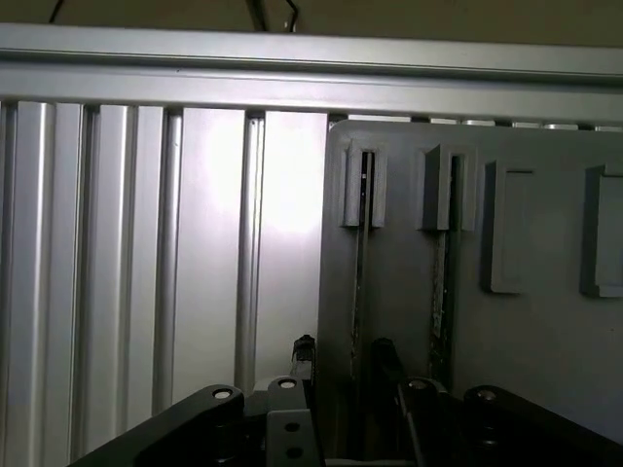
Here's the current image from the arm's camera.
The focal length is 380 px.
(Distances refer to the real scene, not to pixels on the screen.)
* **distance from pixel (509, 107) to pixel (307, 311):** 137 mm.
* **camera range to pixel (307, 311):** 182 mm.
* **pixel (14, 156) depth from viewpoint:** 185 mm.
